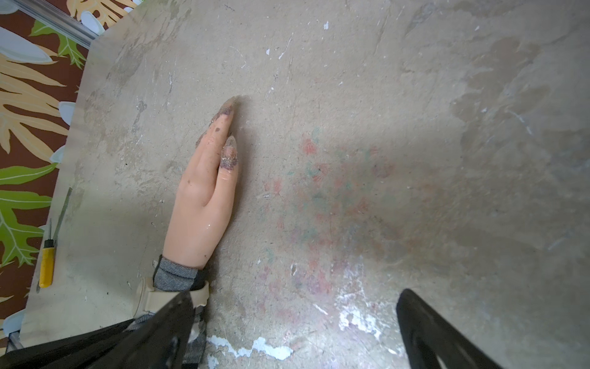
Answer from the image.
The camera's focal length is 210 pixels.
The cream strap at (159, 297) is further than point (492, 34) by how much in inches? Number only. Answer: 1.9
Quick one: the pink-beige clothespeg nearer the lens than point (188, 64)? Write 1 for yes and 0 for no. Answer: Pink-beige clothespeg not found
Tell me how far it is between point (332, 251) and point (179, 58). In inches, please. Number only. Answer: 14.4
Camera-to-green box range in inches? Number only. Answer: Not found
